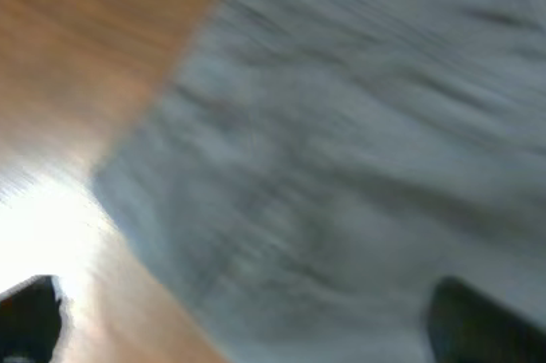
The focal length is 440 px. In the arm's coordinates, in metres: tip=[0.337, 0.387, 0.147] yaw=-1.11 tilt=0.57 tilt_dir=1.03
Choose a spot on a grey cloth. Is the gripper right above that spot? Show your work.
Grey cloth: at (407, 131)
Going straight down, the gripper lands at: (337, 213)
Gap right in the picture: about 0.037 m
Gap up in the picture: about 0.045 m
Picture right, in the arm's axes = (cos(yaw), sin(yaw)) = (cos(-1.11), sin(-1.11)) = (0.445, -0.896)
Picture up, in the arm's axes = (-sin(yaw), cos(yaw)) = (0.896, 0.445)
Move = gap right * picture right + gap up * picture up = 0.037 * (0.445, -0.896) + 0.045 * (0.896, 0.445) = (0.057, -0.013) m
Goal = tip + move = (0.337, 0.387) + (0.057, -0.013) = (0.394, 0.374) m
Length of the move = sqrt(0.057^2 + (-0.013)^2) = 0.058 m
Lined up (within 0.02 m)? 0.058 >= 0.02, so no
